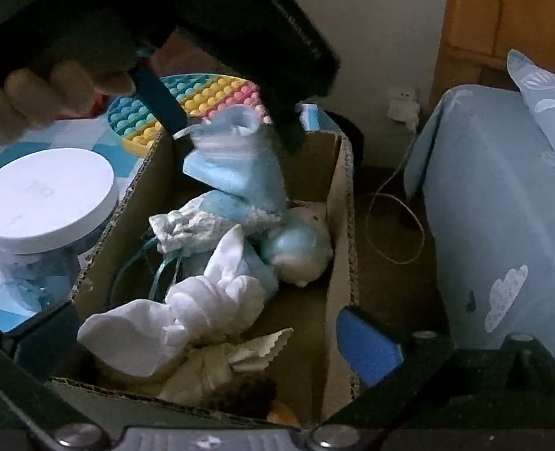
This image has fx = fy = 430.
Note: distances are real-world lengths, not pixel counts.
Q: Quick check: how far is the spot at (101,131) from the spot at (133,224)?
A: 9.6 inches
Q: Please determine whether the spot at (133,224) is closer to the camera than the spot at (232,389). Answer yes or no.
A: No
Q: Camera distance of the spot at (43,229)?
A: 8.9 inches
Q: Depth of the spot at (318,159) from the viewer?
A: 13.5 inches
